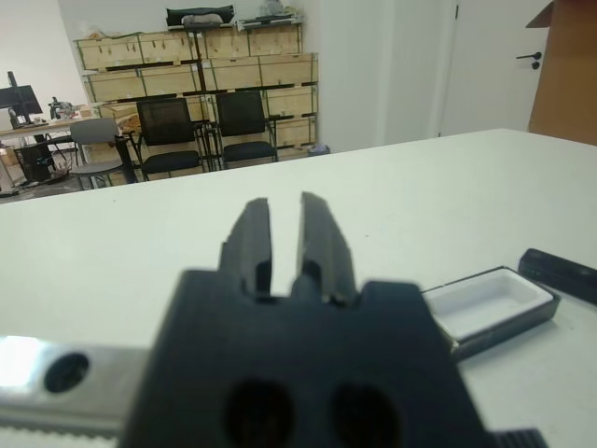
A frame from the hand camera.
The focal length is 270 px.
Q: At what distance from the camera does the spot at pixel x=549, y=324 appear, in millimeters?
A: 207 millimeters
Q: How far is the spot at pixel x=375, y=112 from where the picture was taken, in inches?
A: 97.8 inches
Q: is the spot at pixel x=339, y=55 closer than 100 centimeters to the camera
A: No
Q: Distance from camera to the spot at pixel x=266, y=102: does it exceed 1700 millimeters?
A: Yes
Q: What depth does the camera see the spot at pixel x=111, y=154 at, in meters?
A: 2.305 meters
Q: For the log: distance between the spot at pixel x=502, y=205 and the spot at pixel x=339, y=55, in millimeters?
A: 2436 millimeters
